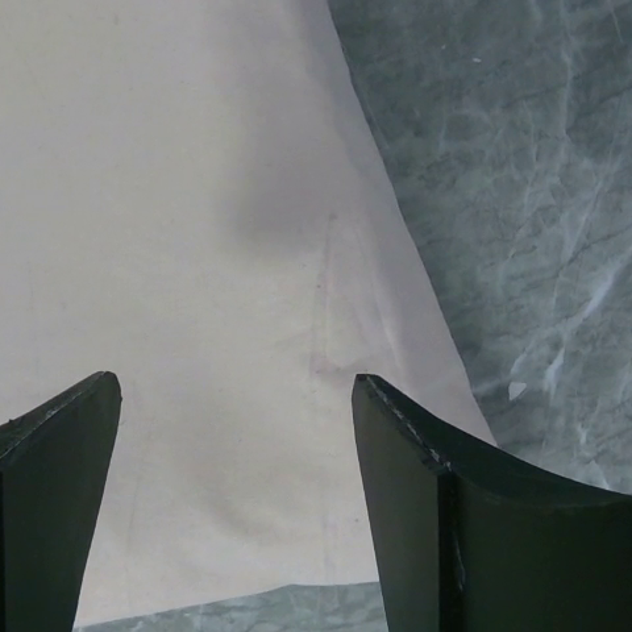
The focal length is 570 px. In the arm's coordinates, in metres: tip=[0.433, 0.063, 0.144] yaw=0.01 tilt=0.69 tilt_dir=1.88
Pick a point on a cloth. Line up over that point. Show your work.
Cloth: pixel (74, 196)
Spot straight below the gripper: (286, 324)
Gap right in the picture ≈ -0.102 m
Gap up in the picture ≈ 0.046 m
Picture right, in the arm's axes = (cos(yaw), sin(yaw)) = (cos(0.01), sin(0.01)) = (1.000, 0.010)
Picture up, in the arm's axes = (-sin(yaw), cos(yaw)) = (-0.010, 1.000)
Move = gap right * picture right + gap up * picture up = -0.102 * (1.000, 0.010) + 0.046 * (-0.010, 1.000) = (-0.102, 0.045) m
Target = tip + move = (0.433, 0.063) + (-0.102, 0.045) = (0.331, 0.108) m
Length of the move = sqrt((-0.102)^2 + 0.045^2) = 0.111 m
Lined up to begin with (within 0.02 m)? 0.111 >= 0.02, so no
